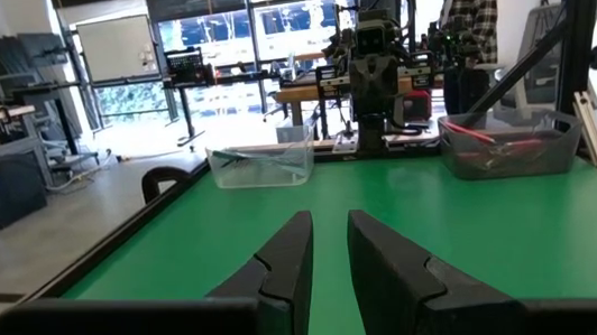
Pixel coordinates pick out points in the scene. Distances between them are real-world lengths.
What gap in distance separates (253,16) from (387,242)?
449.6 cm

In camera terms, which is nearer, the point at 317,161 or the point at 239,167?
the point at 239,167

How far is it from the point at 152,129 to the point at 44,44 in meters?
1.53

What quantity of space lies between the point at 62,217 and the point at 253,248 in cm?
318.6

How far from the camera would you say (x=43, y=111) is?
4035 millimetres

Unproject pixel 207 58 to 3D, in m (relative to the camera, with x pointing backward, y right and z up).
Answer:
(-4.369, -1.108, 1.318)

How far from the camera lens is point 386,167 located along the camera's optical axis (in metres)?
0.71

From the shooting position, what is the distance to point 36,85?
12.497ft

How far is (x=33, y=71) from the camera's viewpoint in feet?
13.22

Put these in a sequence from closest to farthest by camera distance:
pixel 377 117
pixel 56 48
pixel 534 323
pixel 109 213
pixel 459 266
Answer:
pixel 534 323
pixel 459 266
pixel 377 117
pixel 109 213
pixel 56 48

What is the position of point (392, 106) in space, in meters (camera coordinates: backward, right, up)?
(-0.720, 0.185, 0.120)

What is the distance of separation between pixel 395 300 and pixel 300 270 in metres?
0.02

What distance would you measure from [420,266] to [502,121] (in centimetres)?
78.0

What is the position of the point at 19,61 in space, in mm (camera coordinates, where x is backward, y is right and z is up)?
(-3932, -3081, 1178)

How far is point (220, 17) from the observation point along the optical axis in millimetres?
4248

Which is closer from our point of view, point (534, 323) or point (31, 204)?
point (534, 323)

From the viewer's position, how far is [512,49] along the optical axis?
3.79 m

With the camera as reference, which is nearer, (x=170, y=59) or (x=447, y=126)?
(x=447, y=126)

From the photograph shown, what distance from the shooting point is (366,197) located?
23.06 inches

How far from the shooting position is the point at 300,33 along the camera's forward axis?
4.13 m

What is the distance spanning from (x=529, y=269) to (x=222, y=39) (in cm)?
440.3

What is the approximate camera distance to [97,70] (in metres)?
4.50

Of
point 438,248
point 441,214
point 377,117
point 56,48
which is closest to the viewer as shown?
point 438,248
